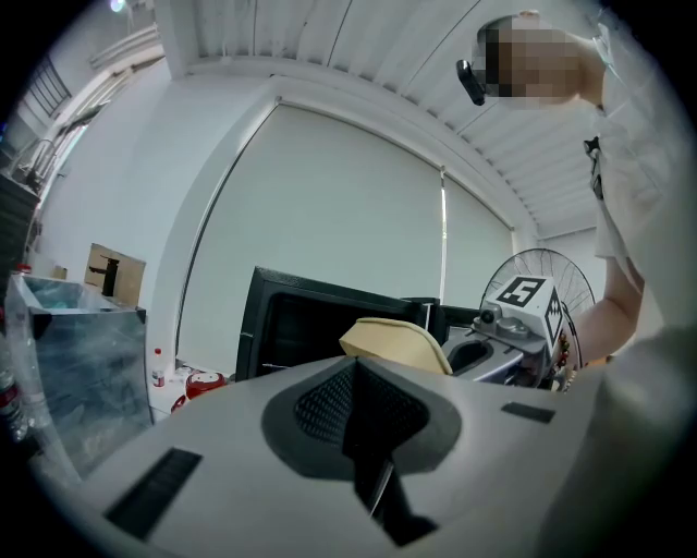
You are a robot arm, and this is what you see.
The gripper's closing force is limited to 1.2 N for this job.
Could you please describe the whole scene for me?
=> A grey gripper fills the foreground of a wide, fisheye view of a white-walled room with large pale blinds. A person with a pixelated face stands on the right near a device bearing black-and-white markers, while an open black box-like object with a pale yellow item in front sits near the middle. On the left there is a large translucent bin, with a piece of cardboard and a bottle nearby.
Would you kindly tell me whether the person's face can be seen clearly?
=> No, the face has been hidden by pixelation.
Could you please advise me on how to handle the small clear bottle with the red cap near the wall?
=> Please grip it gently around its body and keep it upright, so that it isn't squashed or tipped over.
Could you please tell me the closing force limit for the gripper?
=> The closing force limit is 1.2 N.
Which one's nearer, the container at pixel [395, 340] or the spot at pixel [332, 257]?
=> The container at pixel [395, 340].
